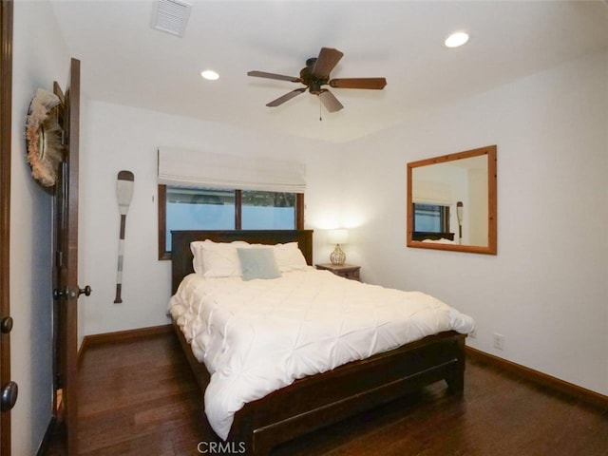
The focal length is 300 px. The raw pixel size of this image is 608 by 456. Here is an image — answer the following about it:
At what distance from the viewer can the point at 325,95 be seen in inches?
89.3

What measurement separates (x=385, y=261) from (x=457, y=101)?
6.44ft

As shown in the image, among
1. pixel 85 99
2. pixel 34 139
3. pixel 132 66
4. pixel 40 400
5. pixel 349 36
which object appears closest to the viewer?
pixel 34 139

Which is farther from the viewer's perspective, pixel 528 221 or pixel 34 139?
pixel 528 221

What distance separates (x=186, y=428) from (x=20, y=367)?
3.13 ft

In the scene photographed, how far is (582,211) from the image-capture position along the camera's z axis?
2.20 m

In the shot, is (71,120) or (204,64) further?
(204,64)

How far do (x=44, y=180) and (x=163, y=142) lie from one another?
2108mm

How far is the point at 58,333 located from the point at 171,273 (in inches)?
66.5

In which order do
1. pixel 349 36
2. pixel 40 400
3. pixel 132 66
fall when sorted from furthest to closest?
1. pixel 132 66
2. pixel 349 36
3. pixel 40 400

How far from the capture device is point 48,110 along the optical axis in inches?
59.0

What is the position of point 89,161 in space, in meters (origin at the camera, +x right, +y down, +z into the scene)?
(-2.16, -0.68, 3.02)

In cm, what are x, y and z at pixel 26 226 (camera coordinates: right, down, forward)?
(-128, -1, 138)

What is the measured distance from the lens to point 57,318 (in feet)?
5.81

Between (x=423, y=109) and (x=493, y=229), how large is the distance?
57.8 inches

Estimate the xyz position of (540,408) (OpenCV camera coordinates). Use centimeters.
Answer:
(163, 124, 206)

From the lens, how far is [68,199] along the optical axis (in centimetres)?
138

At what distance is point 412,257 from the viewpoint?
11.5 ft

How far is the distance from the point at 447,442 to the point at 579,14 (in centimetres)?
265

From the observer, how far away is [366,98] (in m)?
2.97

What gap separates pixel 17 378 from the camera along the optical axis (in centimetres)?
128

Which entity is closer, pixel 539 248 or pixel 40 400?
pixel 40 400

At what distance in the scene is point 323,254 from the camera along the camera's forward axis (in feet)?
14.6
